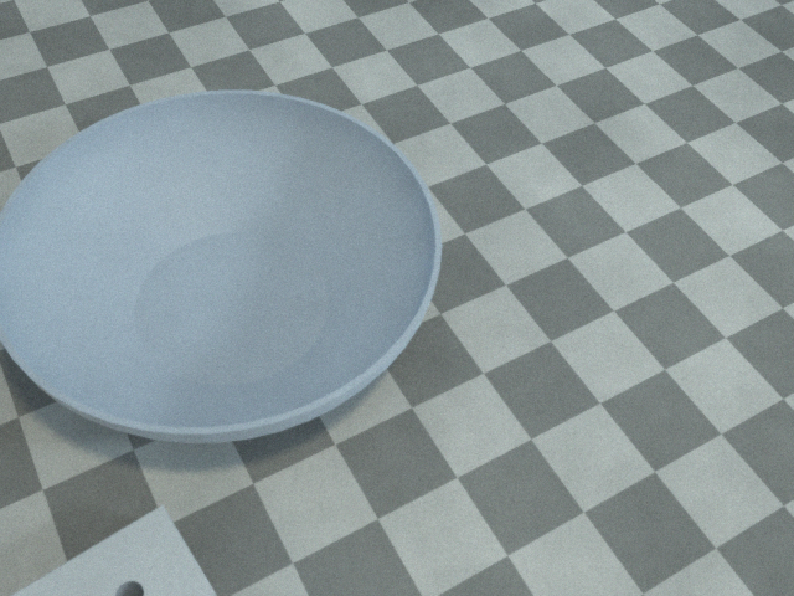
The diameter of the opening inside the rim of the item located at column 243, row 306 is 12.9 cm.
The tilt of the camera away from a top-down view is 37 deg.
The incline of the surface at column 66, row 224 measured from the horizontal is 46 deg.
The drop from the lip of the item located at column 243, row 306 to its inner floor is 3.4 cm.
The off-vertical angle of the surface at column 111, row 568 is 90 deg.
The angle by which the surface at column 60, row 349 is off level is 43 deg.
